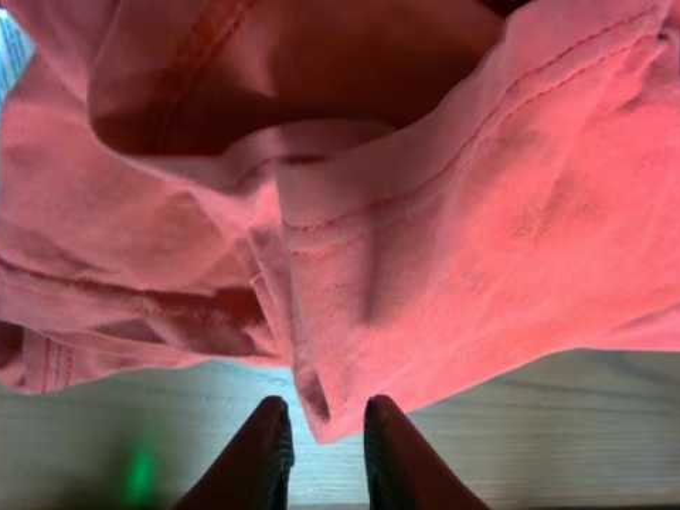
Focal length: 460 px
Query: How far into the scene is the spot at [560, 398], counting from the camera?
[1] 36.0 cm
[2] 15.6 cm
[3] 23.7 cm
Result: [3] 23.7 cm
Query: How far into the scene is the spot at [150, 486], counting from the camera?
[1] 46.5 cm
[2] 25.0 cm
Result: [2] 25.0 cm
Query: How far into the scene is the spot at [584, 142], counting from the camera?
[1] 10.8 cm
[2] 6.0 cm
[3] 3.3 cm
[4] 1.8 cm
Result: [1] 10.8 cm
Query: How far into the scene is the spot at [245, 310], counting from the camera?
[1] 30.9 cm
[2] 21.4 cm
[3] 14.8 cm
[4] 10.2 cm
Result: [3] 14.8 cm
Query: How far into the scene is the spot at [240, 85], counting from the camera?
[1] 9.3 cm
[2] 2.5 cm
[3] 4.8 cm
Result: [1] 9.3 cm
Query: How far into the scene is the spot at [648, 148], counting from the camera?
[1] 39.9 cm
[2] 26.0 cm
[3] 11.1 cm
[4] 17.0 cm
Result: [3] 11.1 cm
